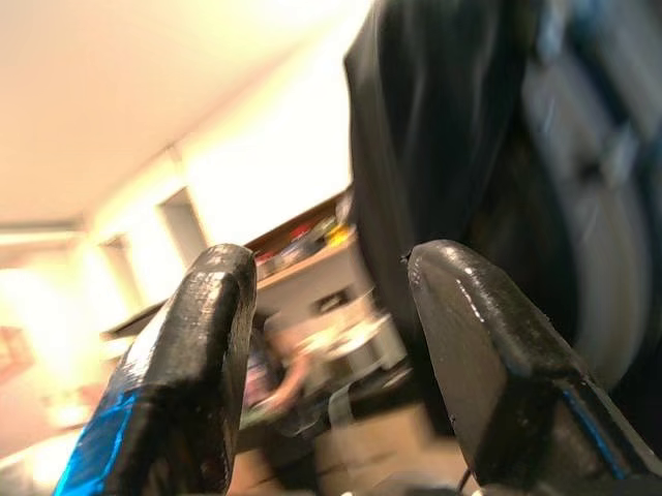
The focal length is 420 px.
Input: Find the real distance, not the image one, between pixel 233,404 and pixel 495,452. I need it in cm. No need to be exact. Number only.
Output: 4
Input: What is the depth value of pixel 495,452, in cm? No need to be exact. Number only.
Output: 7
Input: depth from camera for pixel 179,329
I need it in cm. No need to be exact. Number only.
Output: 6
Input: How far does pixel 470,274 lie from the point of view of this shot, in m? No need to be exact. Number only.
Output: 0.07
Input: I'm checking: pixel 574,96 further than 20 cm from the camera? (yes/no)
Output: Yes.
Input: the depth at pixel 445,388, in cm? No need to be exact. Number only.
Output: 9
